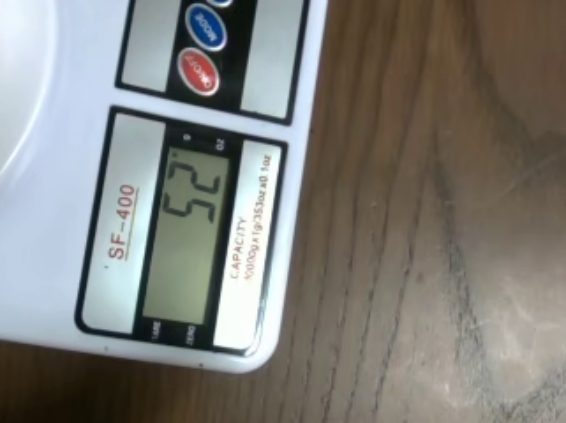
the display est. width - 1.9 centimeters
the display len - 5.2 centimeters
